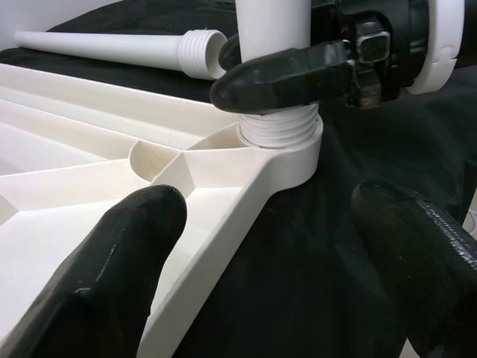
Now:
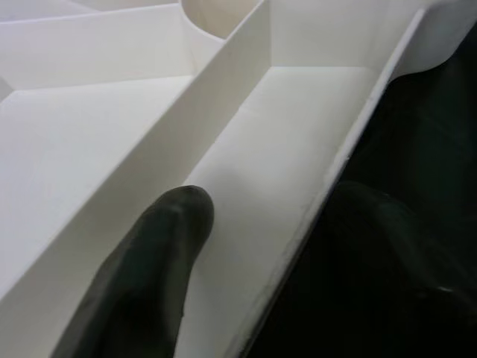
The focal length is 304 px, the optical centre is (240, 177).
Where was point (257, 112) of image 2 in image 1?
hidden
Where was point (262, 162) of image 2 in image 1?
hidden
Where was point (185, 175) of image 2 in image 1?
hidden
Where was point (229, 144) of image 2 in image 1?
hidden
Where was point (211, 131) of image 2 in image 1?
hidden
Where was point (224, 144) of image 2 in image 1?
hidden
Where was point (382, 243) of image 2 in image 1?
on the gripper
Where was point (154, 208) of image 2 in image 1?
on the gripper
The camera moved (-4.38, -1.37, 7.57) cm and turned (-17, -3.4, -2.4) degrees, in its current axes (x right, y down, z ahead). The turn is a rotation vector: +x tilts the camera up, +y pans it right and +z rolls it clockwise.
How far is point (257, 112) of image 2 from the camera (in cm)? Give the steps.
In image 1: hidden, so can't triangulate
Depth: about 15.0 cm
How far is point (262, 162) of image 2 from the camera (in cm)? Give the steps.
In image 1: hidden, so can't triangulate
Depth: about 12.9 cm
